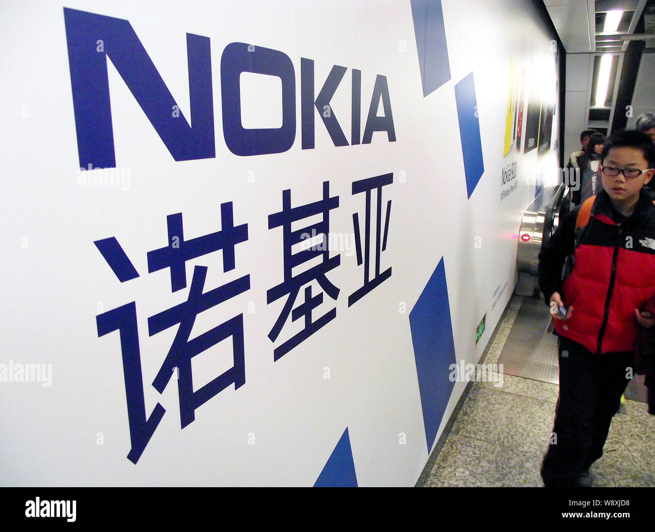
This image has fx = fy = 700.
1. what is distance of the black pants located at 583,409 to the camera
Use metres.
Approx. 3.34 metres.
